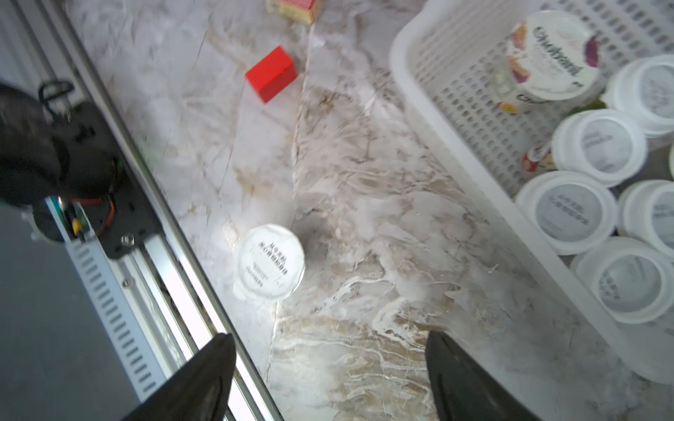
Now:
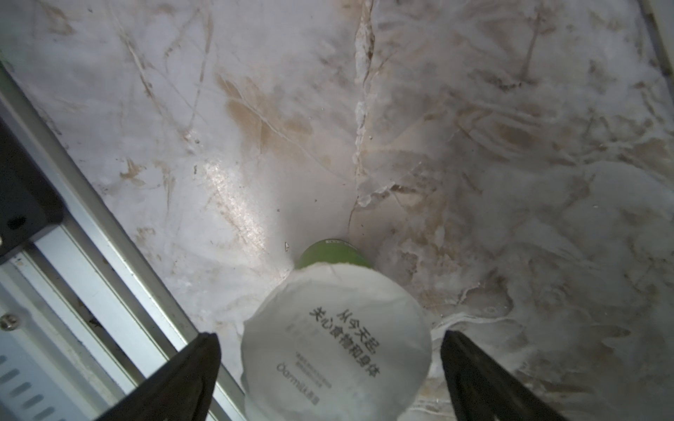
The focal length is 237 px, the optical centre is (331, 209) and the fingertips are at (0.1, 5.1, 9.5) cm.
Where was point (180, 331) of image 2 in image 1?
[205, 291]
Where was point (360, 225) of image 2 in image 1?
[297, 229]
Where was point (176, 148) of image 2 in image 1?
[213, 197]
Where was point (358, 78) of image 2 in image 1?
[293, 163]
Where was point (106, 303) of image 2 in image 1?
[172, 277]
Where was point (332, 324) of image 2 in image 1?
[267, 250]
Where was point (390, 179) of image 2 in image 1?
[310, 205]
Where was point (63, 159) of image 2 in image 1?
[164, 205]
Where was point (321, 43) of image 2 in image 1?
[277, 151]
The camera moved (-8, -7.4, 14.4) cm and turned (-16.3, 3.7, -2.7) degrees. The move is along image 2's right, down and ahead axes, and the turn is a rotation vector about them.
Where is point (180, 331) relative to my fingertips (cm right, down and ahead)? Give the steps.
In image 1: (205, 291)
Lens distortion: small
Without the rotation = (205, 291) rotated by (16.3, -3.7, 2.7) degrees = (190, 216)
Shift in y = 216 − 331 = -115 px
Pixels from centre = 216 − 209 = 7 px
Depth = (focal length × move down − pixels from centre × move ahead) / shift = (237 × (-7.4) − 7 × 14.4) / (-115) = (-1753.8 − 100.8) / (-115) = -1854.6 / (-115) = 16.1 cm
Right of the camera ≈ -10.3 cm
Down from the camera ≈ 7.7 cm
Offset = (right, down, depth) − fingertips = (-10.3, 7.7, 16.1) − (0.1, 5.1, 9.5) = (-10.4, 2.6, 6.6) cm
Between the fingers? no
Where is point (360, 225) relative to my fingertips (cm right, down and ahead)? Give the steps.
In image 1: (297, 229)
Lens distortion: small
Without the rotation = (297, 229) rotated by (16.3, -3.7, 2.7) degrees = (281, 159)
Shift in x = 281 − 360 = -79 px
Pixels from centre = 281 − 331 = -50 px
Depth = (focal length × move right − pixels from centre × move ahead) / shift = (237 × (-8) − (-50) × 14.4) / (-79) = (-1896 − (-720)) / (-79) = -1176 / (-79) = 14.9 cm
Right of the camera = (x − centre x) × depth / focal length = (360 − 331) × 14.9 / 237 = 1.8 cm
Down from the camera = (y − centre y) × depth / focal length = (225 − 209) × 14.9 / 237 = 1.0 cm
Offset = (right, down, depth) − fingertips = (1.8, 1.0, 14.9) − (0.1, 5.1, 9.5) = (1.7, -4.1, 5.4) cm
Between the fingers? no
